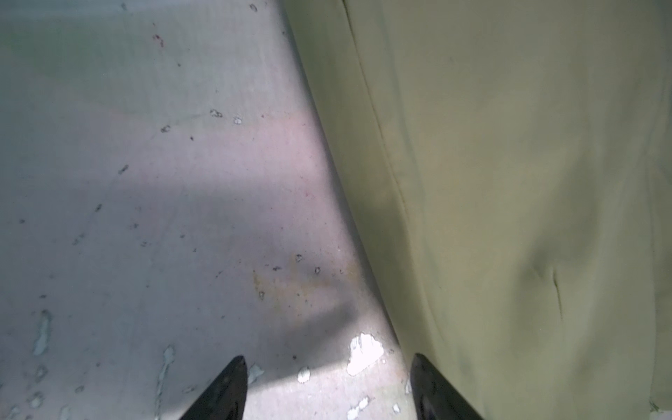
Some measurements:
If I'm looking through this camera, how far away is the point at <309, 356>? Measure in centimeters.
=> I'd estimate 11.3 centimeters.
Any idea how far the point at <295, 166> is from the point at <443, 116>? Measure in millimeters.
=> About 76 millimeters, straight-line.
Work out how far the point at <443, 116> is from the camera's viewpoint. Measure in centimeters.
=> Close to 11.5 centimeters.
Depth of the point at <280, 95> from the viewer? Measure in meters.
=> 0.107 meters from the camera.
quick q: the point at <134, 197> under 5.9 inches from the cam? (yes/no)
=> Yes
